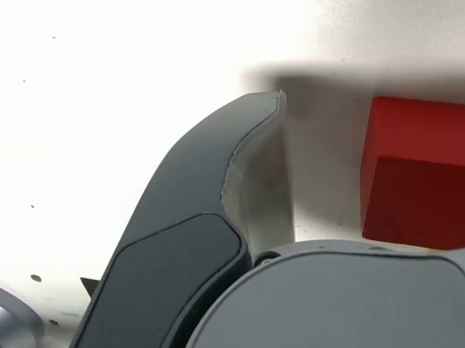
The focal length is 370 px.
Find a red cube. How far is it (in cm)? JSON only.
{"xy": [434, 166], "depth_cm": 11.5}
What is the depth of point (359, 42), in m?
0.137
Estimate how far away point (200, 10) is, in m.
0.140
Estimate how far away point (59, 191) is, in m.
0.216
